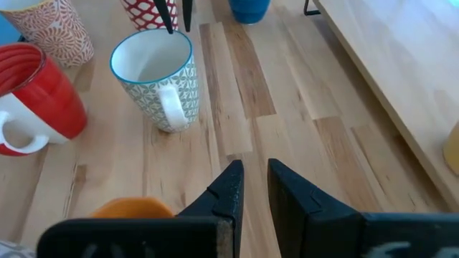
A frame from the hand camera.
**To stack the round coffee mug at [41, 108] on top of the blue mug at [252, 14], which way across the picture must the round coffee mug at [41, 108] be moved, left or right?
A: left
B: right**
B

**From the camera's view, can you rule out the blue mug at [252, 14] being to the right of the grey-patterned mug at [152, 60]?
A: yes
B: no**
B

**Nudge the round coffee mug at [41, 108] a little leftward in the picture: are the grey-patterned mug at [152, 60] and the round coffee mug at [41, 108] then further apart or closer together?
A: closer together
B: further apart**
B

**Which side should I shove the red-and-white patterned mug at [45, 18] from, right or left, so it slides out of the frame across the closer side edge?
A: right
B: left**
A

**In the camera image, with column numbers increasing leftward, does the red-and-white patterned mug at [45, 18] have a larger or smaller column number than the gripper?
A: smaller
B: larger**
B

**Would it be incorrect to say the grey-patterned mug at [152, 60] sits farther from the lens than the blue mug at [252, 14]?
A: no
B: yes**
B

